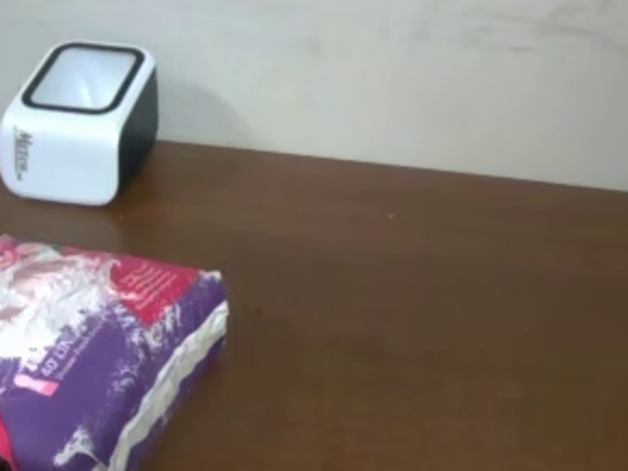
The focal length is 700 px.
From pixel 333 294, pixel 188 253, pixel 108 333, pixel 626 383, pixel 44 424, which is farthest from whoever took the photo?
pixel 188 253

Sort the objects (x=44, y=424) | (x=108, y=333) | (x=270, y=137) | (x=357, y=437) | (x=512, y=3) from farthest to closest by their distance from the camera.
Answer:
(x=270, y=137) → (x=512, y=3) → (x=357, y=437) → (x=108, y=333) → (x=44, y=424)

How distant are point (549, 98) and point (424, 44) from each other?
0.116 m

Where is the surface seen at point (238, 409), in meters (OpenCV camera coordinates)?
(-0.037, 0.086, 0.350)

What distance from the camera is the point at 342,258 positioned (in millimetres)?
483

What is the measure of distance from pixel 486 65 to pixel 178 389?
0.385 metres

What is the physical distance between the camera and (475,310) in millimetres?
434

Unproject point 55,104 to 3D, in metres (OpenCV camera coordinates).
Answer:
(-0.187, -0.095, 0.522)

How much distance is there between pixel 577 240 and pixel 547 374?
0.175m

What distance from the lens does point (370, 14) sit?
571mm

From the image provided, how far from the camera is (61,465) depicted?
0.260 metres

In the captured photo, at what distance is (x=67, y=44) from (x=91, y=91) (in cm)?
7.3

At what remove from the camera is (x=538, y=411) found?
0.357 metres

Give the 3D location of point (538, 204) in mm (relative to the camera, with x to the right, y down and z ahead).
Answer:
(188, -26, 574)

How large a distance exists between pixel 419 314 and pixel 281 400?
0.115m

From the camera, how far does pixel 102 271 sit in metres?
0.343

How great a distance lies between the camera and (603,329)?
42.2 cm

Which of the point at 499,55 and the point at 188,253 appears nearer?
the point at 188,253

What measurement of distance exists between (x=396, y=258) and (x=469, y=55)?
200mm

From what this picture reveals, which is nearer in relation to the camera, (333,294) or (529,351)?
(529,351)

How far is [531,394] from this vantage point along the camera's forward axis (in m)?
0.368

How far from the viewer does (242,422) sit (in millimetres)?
341

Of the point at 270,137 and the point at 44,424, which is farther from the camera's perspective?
the point at 270,137
